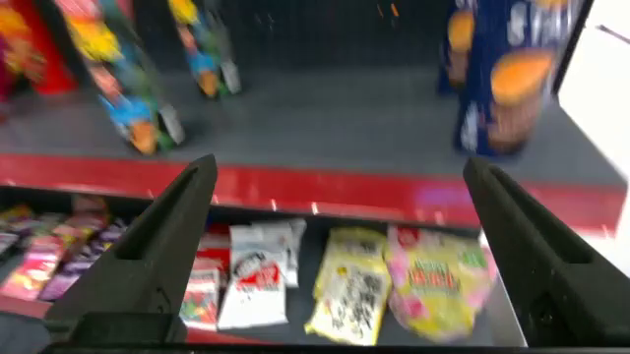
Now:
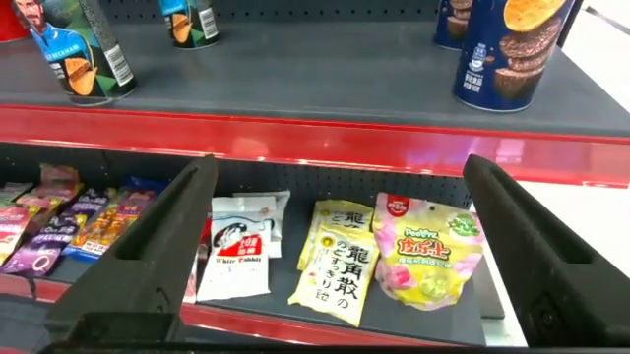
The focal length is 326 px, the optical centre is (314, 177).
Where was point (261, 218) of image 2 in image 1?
[278, 248]
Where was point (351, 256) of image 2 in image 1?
[365, 285]
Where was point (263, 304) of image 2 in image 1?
[281, 333]
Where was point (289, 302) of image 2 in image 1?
[307, 331]
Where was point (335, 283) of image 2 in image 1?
[350, 313]
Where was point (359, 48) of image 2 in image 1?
[369, 97]
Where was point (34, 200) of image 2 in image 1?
[69, 229]
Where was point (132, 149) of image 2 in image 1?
hidden
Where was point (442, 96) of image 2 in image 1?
[442, 144]
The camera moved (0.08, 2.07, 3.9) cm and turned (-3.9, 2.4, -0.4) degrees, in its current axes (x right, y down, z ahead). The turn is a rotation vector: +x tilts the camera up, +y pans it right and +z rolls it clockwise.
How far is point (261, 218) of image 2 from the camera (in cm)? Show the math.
Match in image 1: (278, 248)
Lens distortion: small
Corrected for the turn = (278, 248) rotated by (3.9, -2.4, 0.4) degrees = (264, 225)
Shift in y = 225 − 218 = 7 px, too small to triangulate
Estimated depth ≈ 68.7 cm
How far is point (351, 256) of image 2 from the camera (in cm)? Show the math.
Match in image 1: (365, 285)
Lens distortion: small
Corrected for the turn = (365, 285) rotated by (3.9, -2.4, 0.4) degrees = (350, 261)
Shift in y = 261 − 256 = 5 px, too small to triangulate
Estimated depth ≈ 64.3 cm
